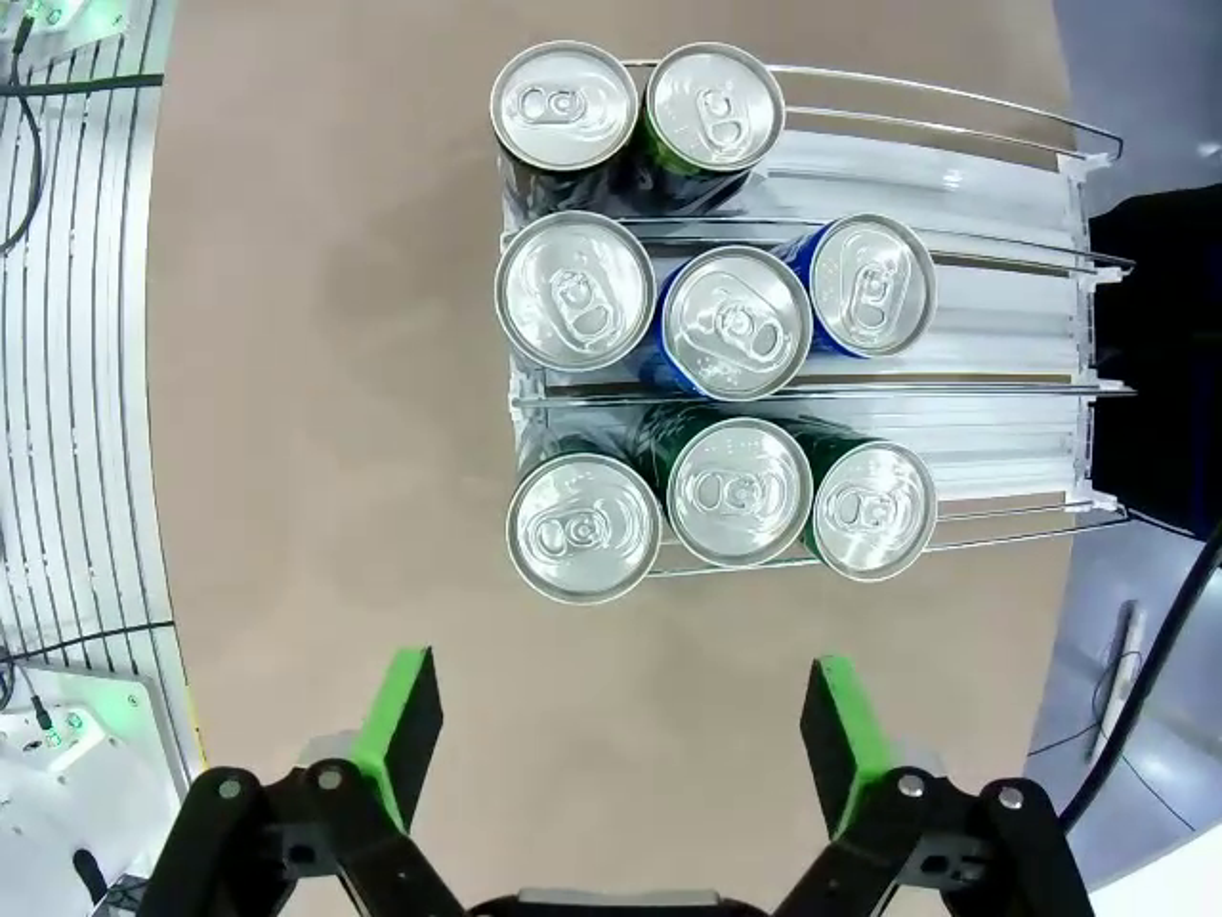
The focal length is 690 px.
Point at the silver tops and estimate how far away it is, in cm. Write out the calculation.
Pixel: (736, 321)
Opposite edges: (736, 247), (736, 400)
Size in pixels = 400 - 247 = 153 px
Physical size: about 5.1 cm
Depth = focal length * physical size / size in pixels = 690 * 5.1 / 153 = 23.0 cm
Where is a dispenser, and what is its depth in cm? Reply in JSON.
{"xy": [993, 134], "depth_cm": 34.9}
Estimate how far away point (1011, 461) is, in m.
0.382
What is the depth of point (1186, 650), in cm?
149.2
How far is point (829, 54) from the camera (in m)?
0.335
